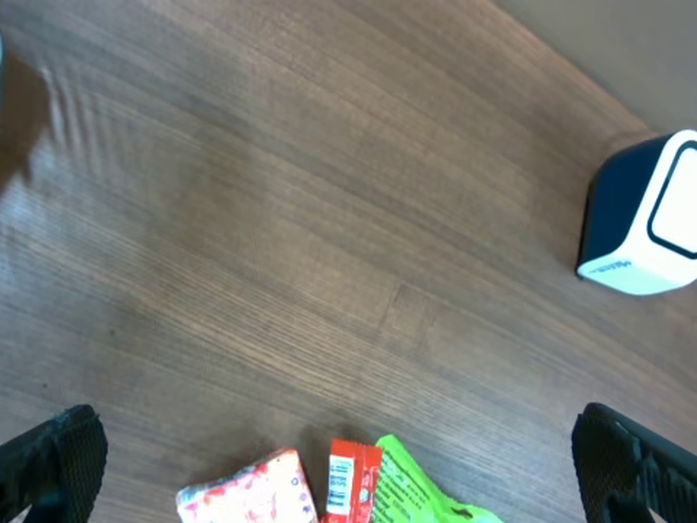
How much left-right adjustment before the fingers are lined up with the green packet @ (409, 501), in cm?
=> Should be 4.5 cm right.
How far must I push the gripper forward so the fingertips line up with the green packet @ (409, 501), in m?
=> Estimated 0.142 m.
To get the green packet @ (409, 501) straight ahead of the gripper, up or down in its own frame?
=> Move the gripper down.
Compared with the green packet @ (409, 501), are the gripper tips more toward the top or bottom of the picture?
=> The gripper tips are closer to the top edge than the green packet @ (409, 501).
